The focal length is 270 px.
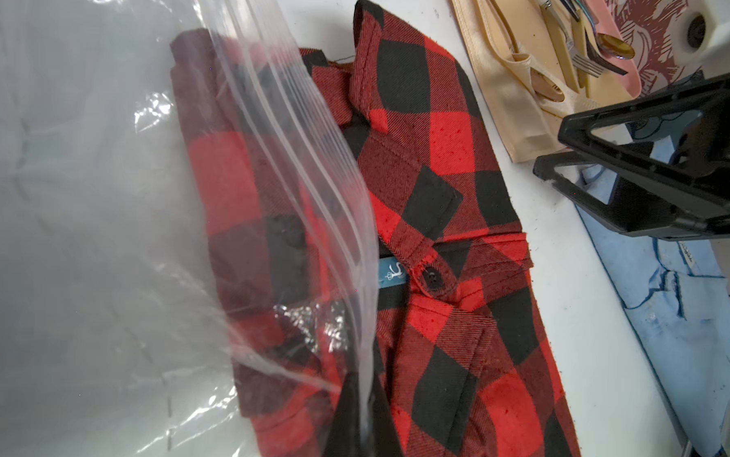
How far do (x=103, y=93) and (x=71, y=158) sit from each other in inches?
1.19

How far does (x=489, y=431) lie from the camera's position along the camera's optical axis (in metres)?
0.152

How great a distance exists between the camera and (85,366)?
0.106 metres

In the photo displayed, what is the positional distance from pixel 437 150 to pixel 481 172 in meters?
0.037

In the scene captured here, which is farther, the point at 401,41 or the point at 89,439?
the point at 401,41

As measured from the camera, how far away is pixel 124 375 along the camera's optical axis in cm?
11.1

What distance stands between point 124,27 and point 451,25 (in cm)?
25.3

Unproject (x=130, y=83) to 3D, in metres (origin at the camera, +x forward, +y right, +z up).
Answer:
(0.121, -0.106, 0.061)

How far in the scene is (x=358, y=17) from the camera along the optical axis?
163 mm

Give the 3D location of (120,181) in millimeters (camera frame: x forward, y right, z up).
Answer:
(115, -105, 19)

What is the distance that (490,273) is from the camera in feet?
0.587

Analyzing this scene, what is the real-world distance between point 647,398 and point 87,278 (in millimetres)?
456

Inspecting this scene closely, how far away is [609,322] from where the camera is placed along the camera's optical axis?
281 mm

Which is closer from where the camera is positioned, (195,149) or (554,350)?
(195,149)

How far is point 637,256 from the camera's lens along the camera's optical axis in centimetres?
29.1

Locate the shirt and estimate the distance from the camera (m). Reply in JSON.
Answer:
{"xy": [455, 198], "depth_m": 0.168}

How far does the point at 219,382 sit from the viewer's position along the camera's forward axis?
0.394ft

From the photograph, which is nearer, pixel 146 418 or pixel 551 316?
pixel 146 418
